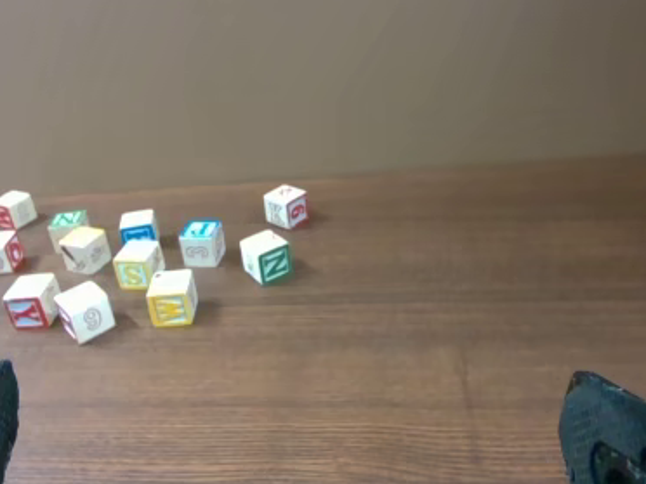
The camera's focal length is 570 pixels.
1. Any idea how wide the yellow-faced cube located at (x=174, y=297) is?
3.5 centimetres.
2. If you stretched a string from the topmost cube located at (x=285, y=200) straight to the yellow-faced cube located at (x=174, y=297), how long would it be?
15.8 centimetres.
3. Which lies at a shorter distance from the camera: the yellow-faced cube located at (x=174, y=297) or the topmost cube located at (x=285, y=200)?
The yellow-faced cube.
